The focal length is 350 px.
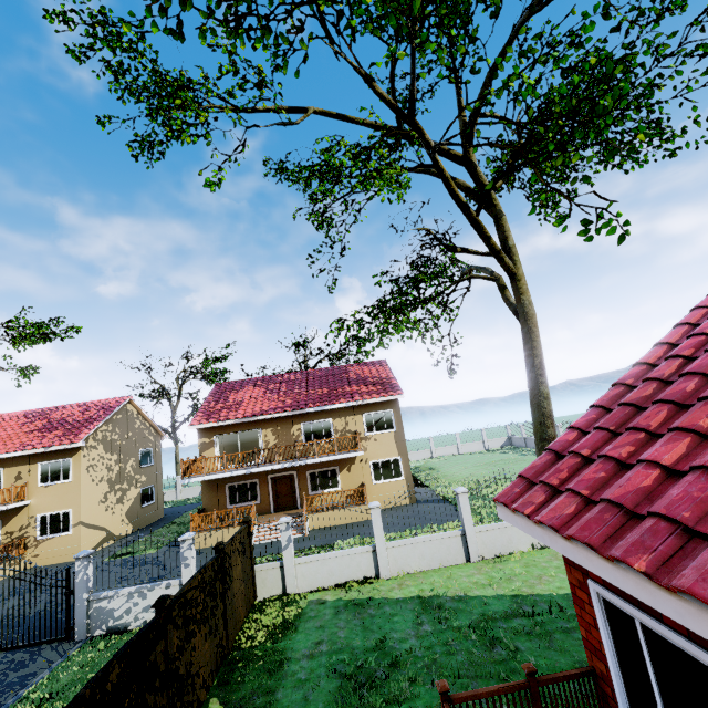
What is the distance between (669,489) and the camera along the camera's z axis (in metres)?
3.07

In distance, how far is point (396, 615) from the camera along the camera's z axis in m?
9.39

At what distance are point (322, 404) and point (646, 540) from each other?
803 inches

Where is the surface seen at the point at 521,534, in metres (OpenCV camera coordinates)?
(5.86, 6.33, 12.38)

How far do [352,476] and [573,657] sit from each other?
52.4 feet

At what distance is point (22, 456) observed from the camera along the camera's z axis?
21.8 metres

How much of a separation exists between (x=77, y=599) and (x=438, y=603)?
11413mm

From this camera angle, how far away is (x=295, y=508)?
2177 centimetres

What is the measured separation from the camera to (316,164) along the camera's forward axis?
18.9 metres

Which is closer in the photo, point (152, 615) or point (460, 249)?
point (152, 615)

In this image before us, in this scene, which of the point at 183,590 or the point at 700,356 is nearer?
the point at 700,356

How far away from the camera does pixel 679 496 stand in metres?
2.80

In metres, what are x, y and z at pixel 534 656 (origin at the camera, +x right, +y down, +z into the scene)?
(3.65, 6.11, 7.15)

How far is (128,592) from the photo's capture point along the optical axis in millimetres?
11609

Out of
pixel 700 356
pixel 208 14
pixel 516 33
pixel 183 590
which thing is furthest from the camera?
pixel 516 33

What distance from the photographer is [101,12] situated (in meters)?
17.0

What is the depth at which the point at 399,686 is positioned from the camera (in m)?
6.91

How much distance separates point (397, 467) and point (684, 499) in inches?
811

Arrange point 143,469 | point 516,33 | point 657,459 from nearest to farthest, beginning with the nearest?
point 657,459 < point 516,33 < point 143,469

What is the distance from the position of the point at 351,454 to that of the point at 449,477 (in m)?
11.9

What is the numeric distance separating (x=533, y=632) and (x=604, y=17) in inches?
567

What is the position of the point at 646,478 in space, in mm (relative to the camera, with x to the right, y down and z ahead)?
(2696, 1147, 3262)

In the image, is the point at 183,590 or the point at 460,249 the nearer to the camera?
the point at 183,590
